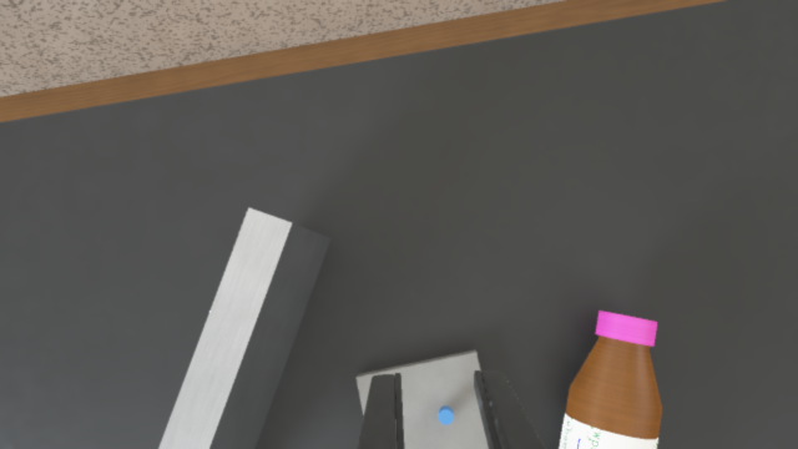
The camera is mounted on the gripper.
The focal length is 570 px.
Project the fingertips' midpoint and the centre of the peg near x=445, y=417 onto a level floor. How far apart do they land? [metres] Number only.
0.05
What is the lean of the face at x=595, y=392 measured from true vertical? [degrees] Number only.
44
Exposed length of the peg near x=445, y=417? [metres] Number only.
0.01
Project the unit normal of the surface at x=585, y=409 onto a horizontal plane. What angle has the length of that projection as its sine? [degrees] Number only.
51
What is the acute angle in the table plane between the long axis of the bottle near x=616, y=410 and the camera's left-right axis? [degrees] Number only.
79
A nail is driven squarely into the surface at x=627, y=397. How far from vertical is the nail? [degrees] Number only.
20
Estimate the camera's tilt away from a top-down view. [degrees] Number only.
8
